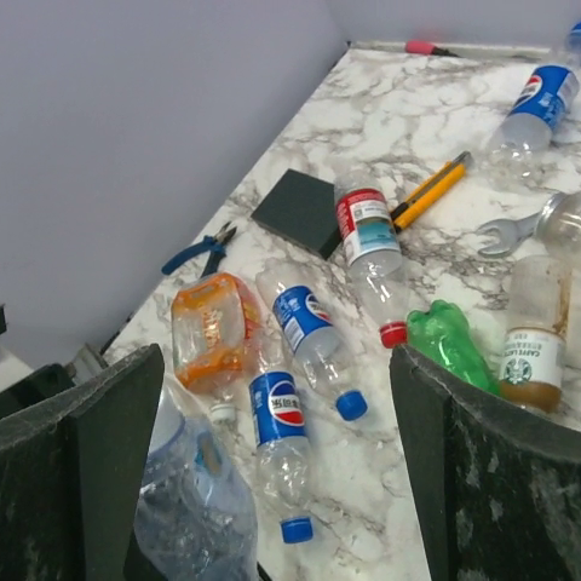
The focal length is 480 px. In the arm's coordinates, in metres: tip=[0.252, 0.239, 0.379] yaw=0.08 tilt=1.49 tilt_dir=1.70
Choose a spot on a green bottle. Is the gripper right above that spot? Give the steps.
Green bottle: pixel (438, 332)
Going straight down, the gripper lands at: (485, 524)
Gap right in the image ≈ 0.005 m (measured parallel to the ground, though from here the point appears left of the landing spot)
Gap up in the image ≈ 0.158 m
Image right, in the arm's axes = (cos(yaw), sin(yaw)) = (cos(0.08), sin(0.08)) = (0.997, 0.080)
Image up, in the arm's axes = (-sin(yaw), cos(yaw)) = (-0.080, 0.997)
Move = gap right · image right + gap up · image up = 0.005 · (0.997, 0.080) + 0.158 · (-0.080, 0.997) = (-0.008, 0.158) m
New position = tip + move = (0.252, 0.239) + (-0.008, 0.158) = (0.244, 0.397) m
Length of the move = √((-0.008)² + 0.158²) = 0.158 m
Lined up (within 0.02 m)? 0.158 ≥ 0.02, so no
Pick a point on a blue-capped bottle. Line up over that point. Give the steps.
Blue-capped bottle: pixel (280, 423)
Going straight down, the gripper lands at: (485, 524)
Gap right in the image ≈ -0.176 m
Gap up in the image ≈ 0.105 m
Image right, in the arm's axes = (cos(yaw), sin(yaw)) = (cos(0.08), sin(0.08)) = (0.997, 0.080)
Image up, in the arm's axes = (-sin(yaw), cos(yaw)) = (-0.080, 0.997)
Move = gap right · image right + gap up · image up = -0.176 · (0.997, 0.080) + 0.105 · (-0.080, 0.997) = (-0.184, 0.091) m
New position = tip + move = (0.252, 0.239) + (-0.184, 0.091) = (0.068, 0.330) m
Length of the move = √((-0.184)² + 0.091²) = 0.205 m
Lined up to begin with (within 0.02 m)? 0.205 ≥ 0.02, so no
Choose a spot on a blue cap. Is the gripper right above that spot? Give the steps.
Blue cap: pixel (352, 406)
Going straight down, the gripper lands at: (485, 524)
Gap right in the image ≈ -0.098 m
Gap up in the image ≈ 0.114 m
Image right, in the arm's axes = (cos(yaw), sin(yaw)) = (cos(0.08), sin(0.08)) = (0.997, 0.080)
Image up, in the arm's axes = (-sin(yaw), cos(yaw)) = (-0.080, 0.997)
Move = gap right · image right + gap up · image up = -0.098 · (0.997, 0.080) + 0.114 · (-0.080, 0.997) = (-0.107, 0.106) m
New position = tip + move = (0.252, 0.239) + (-0.107, 0.106) = (0.145, 0.345) m
Length of the move = √((-0.107)² + 0.106²) = 0.151 m
Lined up (within 0.02 m)? 0.151 ≥ 0.02, so no
